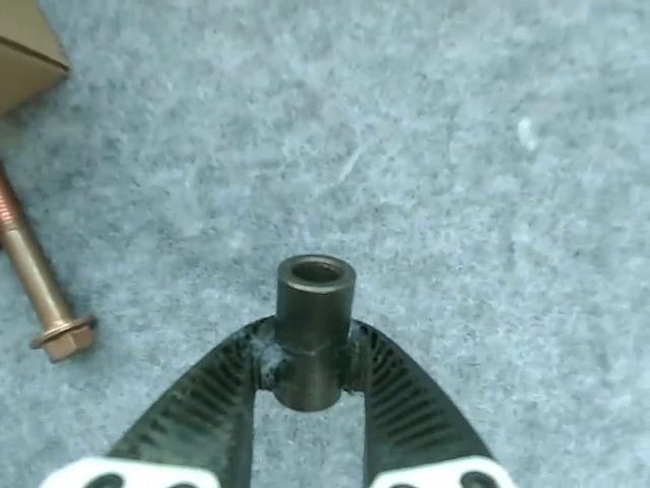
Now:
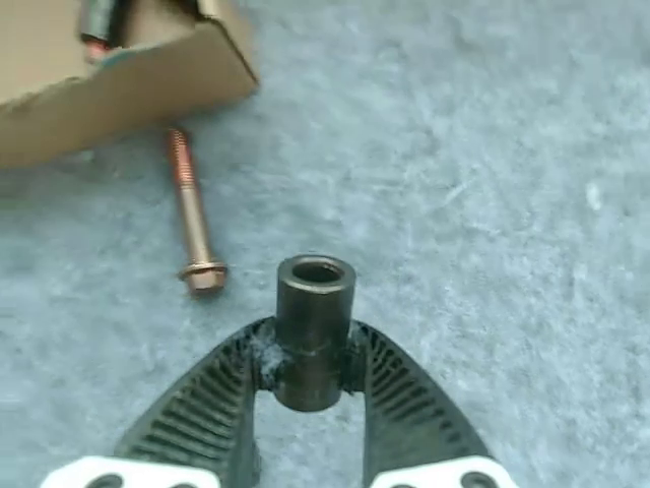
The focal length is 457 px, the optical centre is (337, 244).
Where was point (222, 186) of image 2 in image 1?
[58, 213]
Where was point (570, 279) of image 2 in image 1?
[509, 243]
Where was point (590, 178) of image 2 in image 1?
[519, 104]
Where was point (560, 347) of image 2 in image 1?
[507, 326]
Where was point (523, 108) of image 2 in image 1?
[417, 25]
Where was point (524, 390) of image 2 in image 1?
[474, 383]
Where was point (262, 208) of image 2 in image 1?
[114, 232]
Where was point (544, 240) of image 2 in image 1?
[471, 200]
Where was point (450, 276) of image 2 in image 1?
[365, 268]
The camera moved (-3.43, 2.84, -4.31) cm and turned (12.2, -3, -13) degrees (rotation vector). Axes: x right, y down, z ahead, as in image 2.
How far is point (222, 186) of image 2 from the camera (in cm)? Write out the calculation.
In image 1: (58, 213)
Lens distortion: small
Corrected for the turn = (58, 213) rotated by (-12.2, 3, 13) degrees = (94, 252)
Parallax in x = 94 - 222 = -128 px
Pixels from centre = 94 - 337 = -243 px
Depth = (focal length * move right - pixels from centre * move ahead) / parallax = (457 * (-3.43) - (-243) * (-4.31)) / (-128) = (-1567.51 - 1047.33) / (-128) = -2614.84 / (-128) = 20.4 cm
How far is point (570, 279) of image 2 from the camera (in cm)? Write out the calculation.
In image 1: (509, 243)
Lens distortion: small
Corrected for the turn = (509, 243) rotated by (-12.2, 3, 13) degrees = (527, 386)
Parallax in y = 386 - 279 = 107 px
Pixels from centre = 386 - 244 = 142 px
Depth = (focal length * move down - pixels from centre * move ahead) / parallax = (457 * 2.84 - 142 * (-4.31)) / 107 = (1297.88 - (-612.02)) / 107 = 1909.9 / 107 = 17.8 cm
